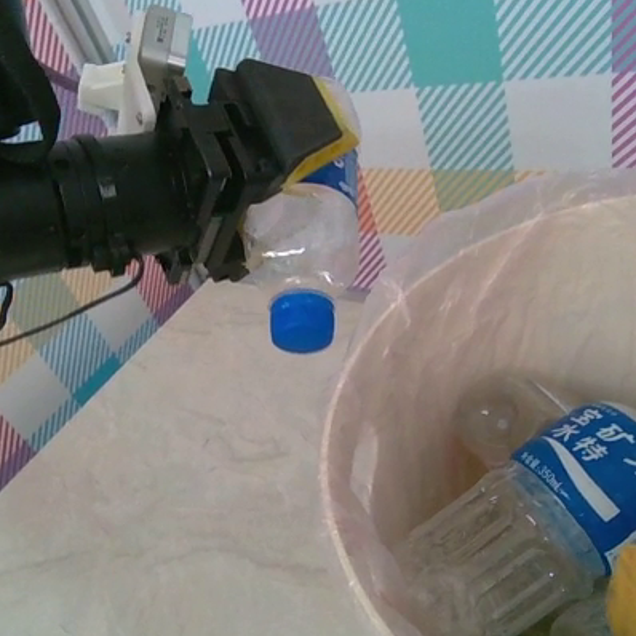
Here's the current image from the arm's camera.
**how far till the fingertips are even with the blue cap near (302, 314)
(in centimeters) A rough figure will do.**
19 centimeters

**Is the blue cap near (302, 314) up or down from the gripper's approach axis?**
down

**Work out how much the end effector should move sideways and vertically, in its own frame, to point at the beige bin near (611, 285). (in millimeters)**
right: 168 millimeters, down: 43 millimeters

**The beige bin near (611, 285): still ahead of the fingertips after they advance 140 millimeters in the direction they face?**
yes

